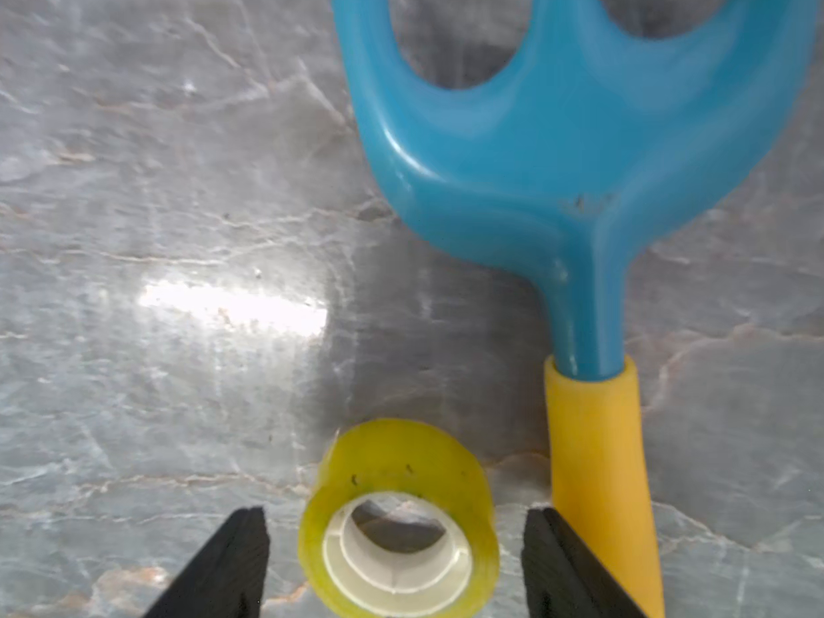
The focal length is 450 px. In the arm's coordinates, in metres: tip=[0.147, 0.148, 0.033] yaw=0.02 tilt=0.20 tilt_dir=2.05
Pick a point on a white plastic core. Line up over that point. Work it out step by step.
White plastic core: pixel (397, 584)
Spot straight below the gripper: (394, 511)
Gap right in the image ≈ 0.000 m
Gap up in the image ≈ -0.025 m
Image right, in the arm's axes = (cos(yaw), sin(yaw)) = (cos(0.02), sin(0.02)) = (1.000, 0.020)
Image up, in the arm's axes = (-sin(yaw), cos(yaw)) = (-0.020, 1.000)
Move = gap right × image right + gap up × image up = 0.000 × (1.000, 0.020) + (-0.025) × (-0.020, 1.000) = (0.001, -0.025) m
Target = tip + move = (0.147, 0.148) + (0.001, -0.025) = (0.148, 0.123) m
Length of the move = √(0.001² + (-0.025)²) = 0.025 m
Lined up to begin with (within 0.02 m)? 0.025 ≥ 0.02, so no
